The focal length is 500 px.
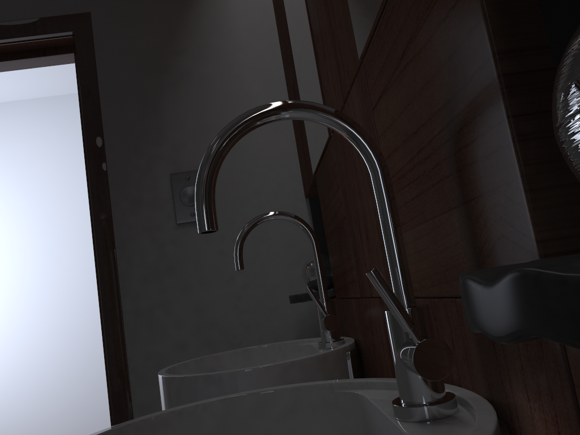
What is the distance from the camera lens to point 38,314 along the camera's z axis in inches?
119

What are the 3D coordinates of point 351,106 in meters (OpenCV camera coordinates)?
(0.09, -0.17, 0.78)

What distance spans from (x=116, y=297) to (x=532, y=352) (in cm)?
138

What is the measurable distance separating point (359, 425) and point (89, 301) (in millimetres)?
2802

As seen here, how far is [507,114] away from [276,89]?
4.54 feet

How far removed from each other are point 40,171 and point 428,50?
3.21m

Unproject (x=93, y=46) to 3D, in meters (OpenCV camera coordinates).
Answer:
(-0.65, -0.56, 1.65)

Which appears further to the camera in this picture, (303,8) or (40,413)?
(40,413)

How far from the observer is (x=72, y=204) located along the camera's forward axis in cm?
314

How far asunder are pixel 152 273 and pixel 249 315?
1.06 ft

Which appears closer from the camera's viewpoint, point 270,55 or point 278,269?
point 278,269

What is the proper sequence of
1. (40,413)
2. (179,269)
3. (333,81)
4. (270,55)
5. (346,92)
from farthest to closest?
(40,413) → (270,55) → (179,269) → (333,81) → (346,92)

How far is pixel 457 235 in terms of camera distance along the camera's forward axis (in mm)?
444

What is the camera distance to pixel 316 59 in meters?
1.01

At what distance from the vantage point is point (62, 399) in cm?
296

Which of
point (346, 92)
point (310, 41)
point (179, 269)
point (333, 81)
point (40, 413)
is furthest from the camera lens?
point (40, 413)

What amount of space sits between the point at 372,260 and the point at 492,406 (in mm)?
398

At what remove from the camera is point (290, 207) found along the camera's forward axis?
5.24 ft

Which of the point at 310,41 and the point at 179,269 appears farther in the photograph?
the point at 179,269

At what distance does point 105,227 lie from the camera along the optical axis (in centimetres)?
155

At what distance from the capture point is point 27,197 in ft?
10.3

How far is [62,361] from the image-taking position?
9.81ft

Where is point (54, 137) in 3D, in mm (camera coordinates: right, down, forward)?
(-1505, -511, 3204)
